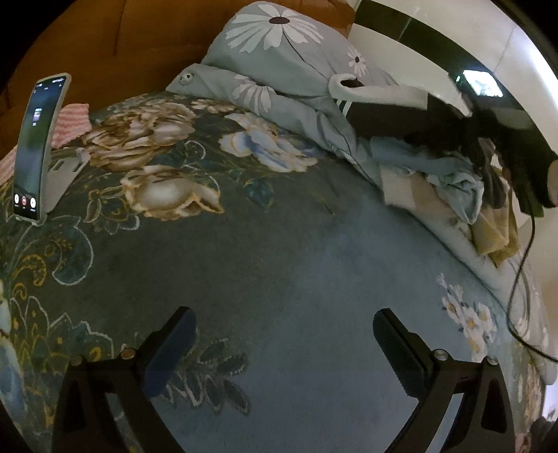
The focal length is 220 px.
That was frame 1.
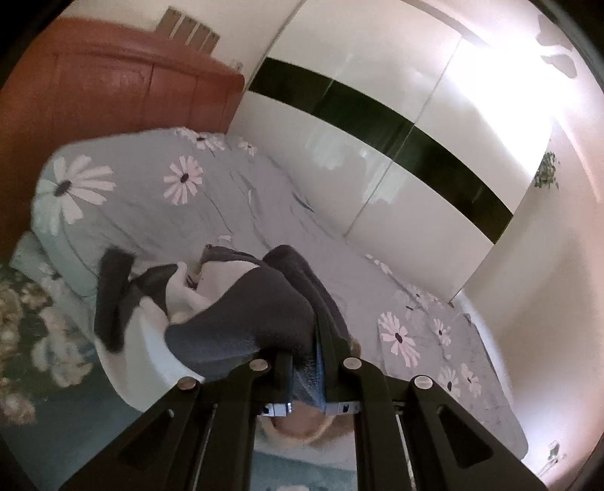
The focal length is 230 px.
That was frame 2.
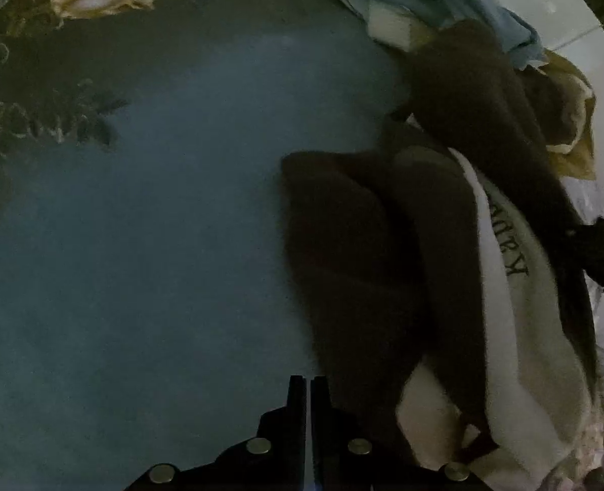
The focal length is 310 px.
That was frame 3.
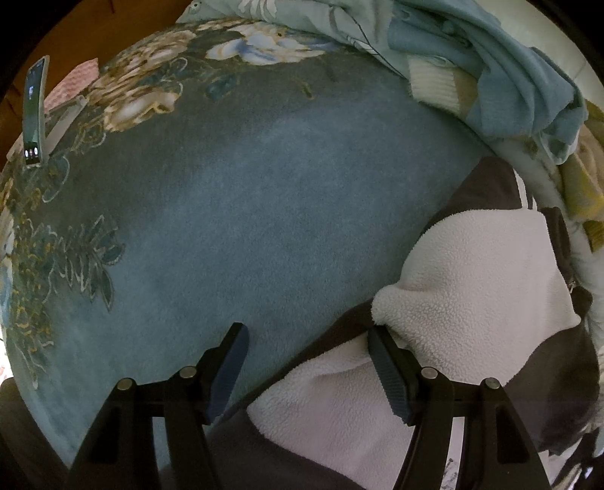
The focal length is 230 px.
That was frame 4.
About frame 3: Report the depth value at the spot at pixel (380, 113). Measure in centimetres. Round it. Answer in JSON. {"result_cm": 35}
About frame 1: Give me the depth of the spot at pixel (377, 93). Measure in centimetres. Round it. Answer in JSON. {"result_cm": 28}
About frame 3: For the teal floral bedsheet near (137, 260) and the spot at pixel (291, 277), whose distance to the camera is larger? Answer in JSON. {"result": "spot at pixel (291, 277)"}
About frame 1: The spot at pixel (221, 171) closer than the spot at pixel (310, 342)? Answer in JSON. {"result": false}
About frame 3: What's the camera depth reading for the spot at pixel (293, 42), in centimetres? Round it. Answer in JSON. {"result_cm": 32}
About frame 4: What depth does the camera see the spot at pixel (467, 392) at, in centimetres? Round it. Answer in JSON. {"result_cm": 6}
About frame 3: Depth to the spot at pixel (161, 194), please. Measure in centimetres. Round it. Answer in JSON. {"result_cm": 21}
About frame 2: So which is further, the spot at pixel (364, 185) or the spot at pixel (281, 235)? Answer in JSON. {"result": "spot at pixel (364, 185)"}
